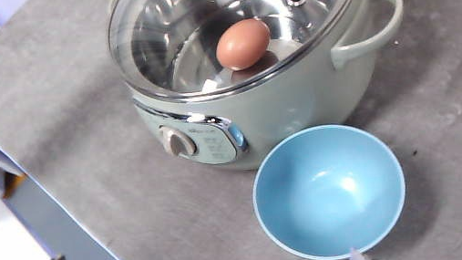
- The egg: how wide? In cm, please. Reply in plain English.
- Side to side, the width of the egg is about 5.8cm.
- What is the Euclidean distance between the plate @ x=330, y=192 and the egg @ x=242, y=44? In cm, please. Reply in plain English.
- The egg lies at a distance from the plate of about 16.7cm.
